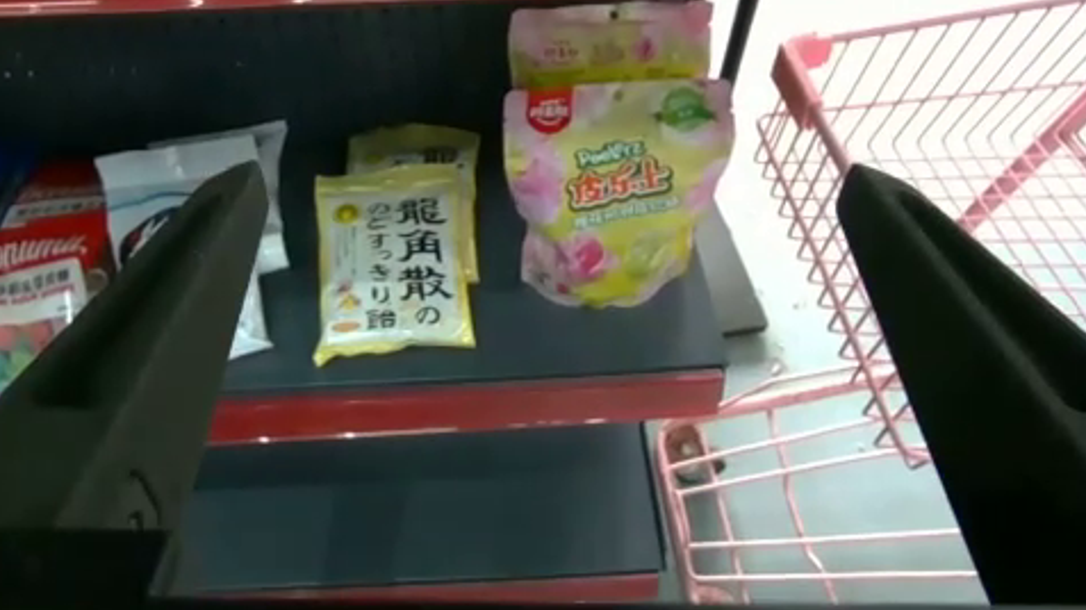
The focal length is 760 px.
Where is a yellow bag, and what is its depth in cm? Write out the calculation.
Location: (395, 290)
Edge pixels: (319, 269), (460, 258)
Span in pixels = √((460 - 319)² + (269 - 258)²) = 141 px
Physical span ≈ 12.1 cm
Distance = focal length · physical span / span in pixels = 760 · 12.1 / 141 = 65.2 cm
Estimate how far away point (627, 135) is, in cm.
55.5
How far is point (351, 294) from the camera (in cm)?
63.1
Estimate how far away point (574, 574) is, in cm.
87.9
